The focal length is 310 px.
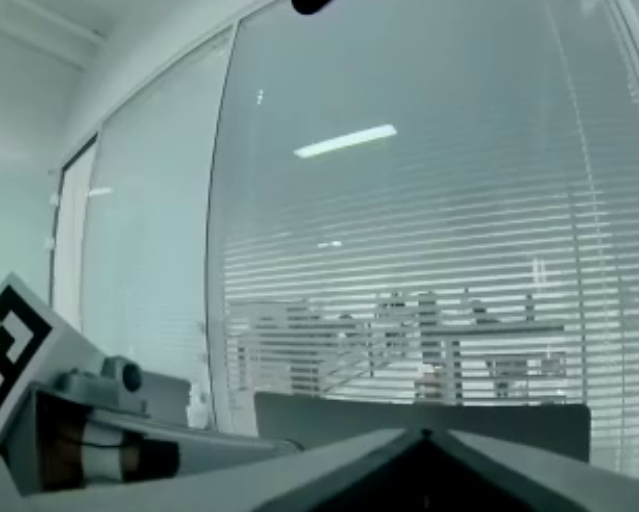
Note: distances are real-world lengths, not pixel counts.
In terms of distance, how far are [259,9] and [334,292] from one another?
113.6 centimetres

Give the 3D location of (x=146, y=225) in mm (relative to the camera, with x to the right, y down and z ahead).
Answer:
(-696, -122, 1282)

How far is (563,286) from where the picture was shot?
48.0 cm

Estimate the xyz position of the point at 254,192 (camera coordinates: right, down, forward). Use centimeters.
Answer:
(-18.8, -18.1, 93.9)

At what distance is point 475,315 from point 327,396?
0.398 m

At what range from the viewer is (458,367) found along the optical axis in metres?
0.574

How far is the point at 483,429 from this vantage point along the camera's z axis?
0.490m

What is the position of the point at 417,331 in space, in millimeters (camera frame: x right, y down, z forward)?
(201, 163, 632)

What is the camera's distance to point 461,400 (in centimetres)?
55.8

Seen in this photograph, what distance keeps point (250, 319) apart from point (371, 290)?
37.2 cm

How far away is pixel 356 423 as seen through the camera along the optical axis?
0.652 m

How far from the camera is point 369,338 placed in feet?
2.263

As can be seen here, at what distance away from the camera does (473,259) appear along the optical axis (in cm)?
58.7

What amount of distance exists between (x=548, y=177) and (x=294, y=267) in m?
0.635

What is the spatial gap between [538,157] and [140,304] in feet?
4.647

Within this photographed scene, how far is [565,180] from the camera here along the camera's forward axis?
49.7cm

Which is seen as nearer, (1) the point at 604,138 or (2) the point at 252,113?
(1) the point at 604,138

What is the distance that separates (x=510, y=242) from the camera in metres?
0.548

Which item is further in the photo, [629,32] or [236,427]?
[236,427]

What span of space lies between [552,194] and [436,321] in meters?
0.366

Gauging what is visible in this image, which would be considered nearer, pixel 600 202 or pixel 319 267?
pixel 600 202
